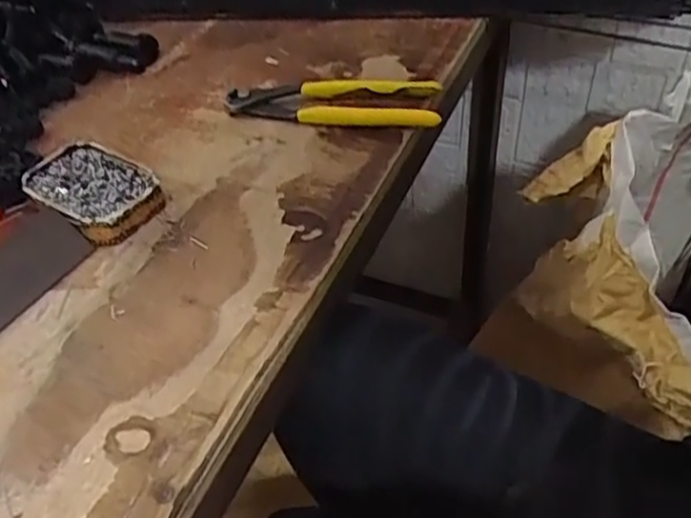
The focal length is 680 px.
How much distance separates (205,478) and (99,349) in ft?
0.347

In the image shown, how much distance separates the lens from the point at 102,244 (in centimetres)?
44.3

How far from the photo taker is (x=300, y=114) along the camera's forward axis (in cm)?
51.5

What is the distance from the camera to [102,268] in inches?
17.04

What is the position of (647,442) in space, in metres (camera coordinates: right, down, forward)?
(0.191, 0.116, 0.422)

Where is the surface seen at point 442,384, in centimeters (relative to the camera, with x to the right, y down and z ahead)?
(6.0, 7.8, 42.3)

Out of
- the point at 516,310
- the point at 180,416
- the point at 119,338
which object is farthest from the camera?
the point at 516,310

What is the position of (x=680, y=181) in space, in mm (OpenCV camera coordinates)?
(388, -90, 769)

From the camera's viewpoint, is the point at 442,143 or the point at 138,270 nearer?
the point at 138,270

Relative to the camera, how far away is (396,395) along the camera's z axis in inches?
16.54

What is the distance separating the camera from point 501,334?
0.674 meters

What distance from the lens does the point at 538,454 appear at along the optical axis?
15.99 inches

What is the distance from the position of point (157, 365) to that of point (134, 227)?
104 millimetres

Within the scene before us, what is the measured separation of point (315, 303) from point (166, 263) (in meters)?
0.099

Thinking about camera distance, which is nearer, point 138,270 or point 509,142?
point 138,270

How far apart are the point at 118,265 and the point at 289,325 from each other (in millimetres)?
121

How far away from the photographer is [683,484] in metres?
0.393

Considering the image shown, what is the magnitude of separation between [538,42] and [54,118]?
435mm

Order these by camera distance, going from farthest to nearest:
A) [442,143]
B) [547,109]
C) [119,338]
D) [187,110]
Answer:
1. [442,143]
2. [547,109]
3. [187,110]
4. [119,338]

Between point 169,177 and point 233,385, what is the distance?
184mm

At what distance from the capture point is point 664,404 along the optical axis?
0.508m

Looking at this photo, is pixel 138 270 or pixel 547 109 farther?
pixel 547 109

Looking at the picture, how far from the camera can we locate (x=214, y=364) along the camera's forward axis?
1.242ft
